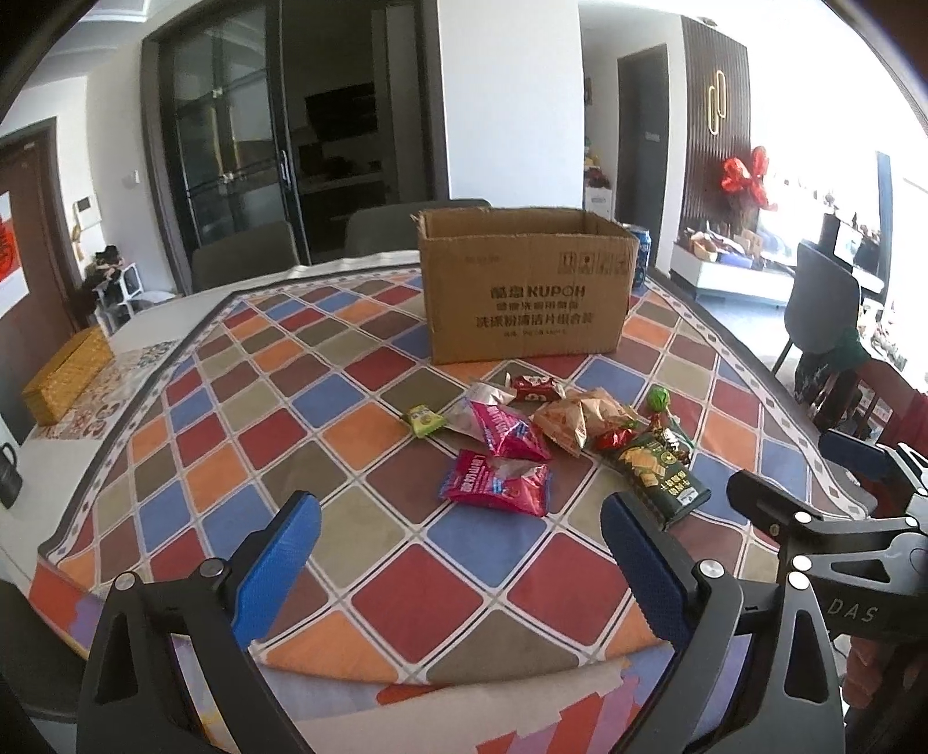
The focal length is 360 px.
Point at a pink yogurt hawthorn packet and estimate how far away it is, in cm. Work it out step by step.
Location: (478, 480)
Endpoints: (449, 474), (548, 491)
Size in the image = sqrt((548 - 449)^2 + (491 - 474)^2) = 100 px
True size ≈ 7.8 cm
Depth = focal length * true size / size in the image = 360 * 7.8 / 100 = 28.1 cm
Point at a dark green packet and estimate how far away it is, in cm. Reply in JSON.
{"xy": [665, 482], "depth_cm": 24.0}
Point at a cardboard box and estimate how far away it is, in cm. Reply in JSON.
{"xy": [514, 283], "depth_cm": 34.5}
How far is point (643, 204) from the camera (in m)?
2.732
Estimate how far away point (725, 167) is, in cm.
163.1
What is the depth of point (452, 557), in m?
0.233
